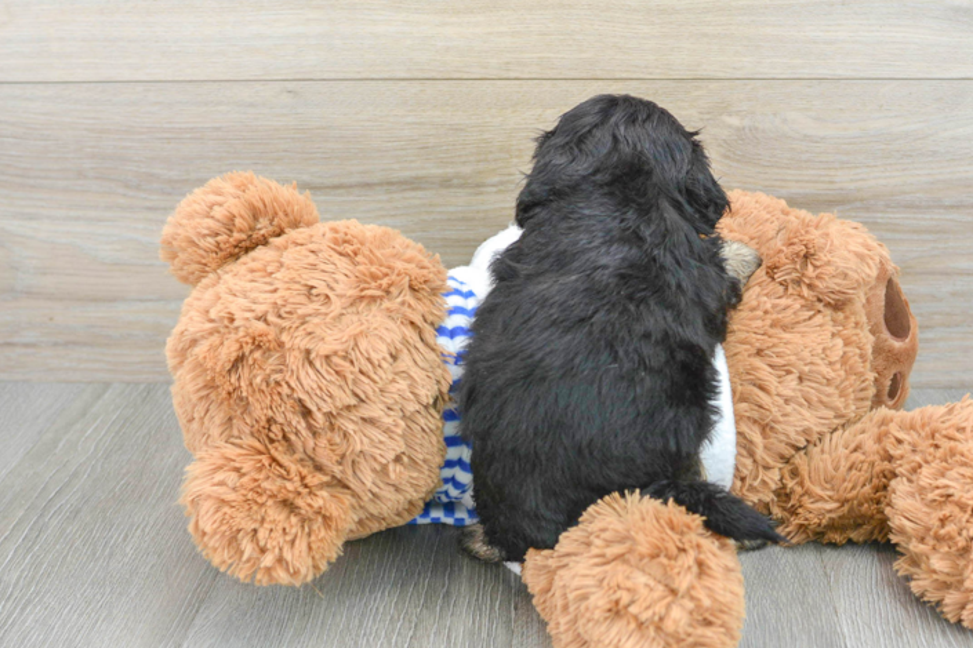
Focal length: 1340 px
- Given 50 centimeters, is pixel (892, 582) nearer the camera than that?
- no
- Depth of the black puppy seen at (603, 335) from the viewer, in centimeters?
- 71 centimeters
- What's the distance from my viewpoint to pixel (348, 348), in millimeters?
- 728 millimeters
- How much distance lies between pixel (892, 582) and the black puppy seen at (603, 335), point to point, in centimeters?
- 24 centimeters
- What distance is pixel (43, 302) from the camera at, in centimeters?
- 103 centimeters
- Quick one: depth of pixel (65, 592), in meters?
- 0.80 meters
